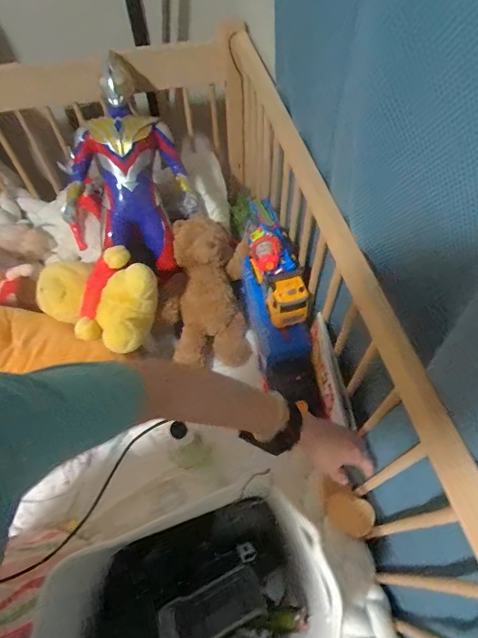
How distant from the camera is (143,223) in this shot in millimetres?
887

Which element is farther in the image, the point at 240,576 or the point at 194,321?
the point at 194,321

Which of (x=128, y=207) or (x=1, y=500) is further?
(x=128, y=207)

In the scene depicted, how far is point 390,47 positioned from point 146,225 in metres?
0.60

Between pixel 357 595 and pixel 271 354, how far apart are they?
0.44m

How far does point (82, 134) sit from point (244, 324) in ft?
1.78

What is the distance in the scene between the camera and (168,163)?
0.91 m

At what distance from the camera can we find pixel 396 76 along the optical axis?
45.0cm

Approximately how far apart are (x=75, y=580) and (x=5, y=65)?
96.5 cm

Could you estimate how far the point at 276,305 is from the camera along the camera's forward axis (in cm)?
73.7

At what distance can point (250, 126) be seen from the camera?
1.04m

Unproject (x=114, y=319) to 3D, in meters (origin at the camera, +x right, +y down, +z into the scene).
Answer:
(-0.265, 0.001, 0.827)

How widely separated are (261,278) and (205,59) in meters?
0.56

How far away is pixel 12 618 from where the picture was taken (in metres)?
0.57

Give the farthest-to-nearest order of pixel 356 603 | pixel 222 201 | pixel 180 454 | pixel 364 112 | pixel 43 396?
pixel 222 201, pixel 180 454, pixel 356 603, pixel 364 112, pixel 43 396

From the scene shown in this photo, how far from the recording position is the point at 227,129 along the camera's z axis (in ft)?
3.61

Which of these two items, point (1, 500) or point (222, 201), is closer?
point (1, 500)

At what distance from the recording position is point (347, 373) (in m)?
0.63

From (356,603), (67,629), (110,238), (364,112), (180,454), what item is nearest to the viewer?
(364,112)

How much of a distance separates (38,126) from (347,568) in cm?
108.1

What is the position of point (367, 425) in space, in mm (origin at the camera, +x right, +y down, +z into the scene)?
(199, 164, 597)

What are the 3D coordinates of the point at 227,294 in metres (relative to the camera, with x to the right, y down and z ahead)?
(-0.026, -0.058, 0.905)

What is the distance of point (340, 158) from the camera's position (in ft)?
1.85
